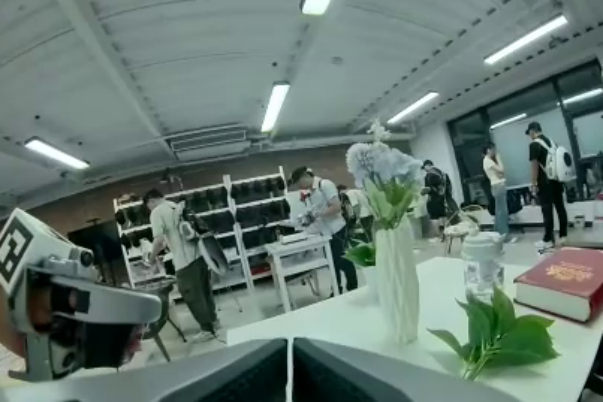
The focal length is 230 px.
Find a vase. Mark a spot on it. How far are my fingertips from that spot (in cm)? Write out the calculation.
Where the fingertips would meet: pixel (281, 338), depth ≈ 10.7 cm
Vase: pixel (398, 298), depth ≈ 35.6 cm
Ahead = object depth - fingertip depth = 35.6 - 10.7 = 24.9 cm
Right of the fingertips ≈ 18.3 cm
Down from the fingertips ≈ 6.0 cm
Straight-line distance = sqrt(ahead^2 + right^2 + down^2) = sqrt(24.9^2 + 18.3^2 + 6.0^2) = 31.5 cm
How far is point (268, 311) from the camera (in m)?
2.695
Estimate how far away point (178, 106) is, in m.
2.763
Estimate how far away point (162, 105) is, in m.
2.591
